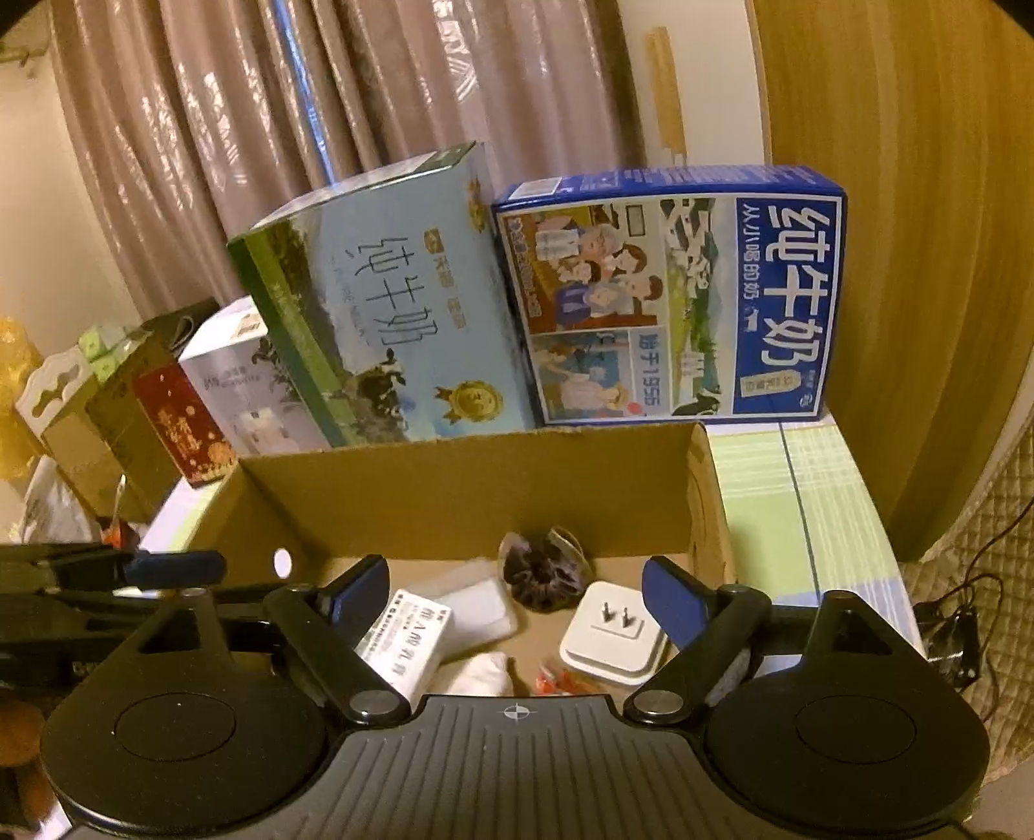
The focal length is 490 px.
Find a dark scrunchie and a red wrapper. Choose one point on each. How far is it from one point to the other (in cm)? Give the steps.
Dark scrunchie: at (543, 572), depth ≈ 32.1 cm
Red wrapper: at (559, 682), depth ≈ 28.6 cm
Gap in the image plane ≈ 6.7 cm
Depth gap = 32.1 − 28.6 = 3.5 cm
Straight-line distance = √(gap in the image plane² + depth gap²) = √(6.7² + 3.5²) = 7.6 cm
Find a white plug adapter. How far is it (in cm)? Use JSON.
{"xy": [614, 629], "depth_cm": 28.2}
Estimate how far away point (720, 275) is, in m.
0.341
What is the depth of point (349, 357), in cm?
39.8
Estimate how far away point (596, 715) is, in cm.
5.6
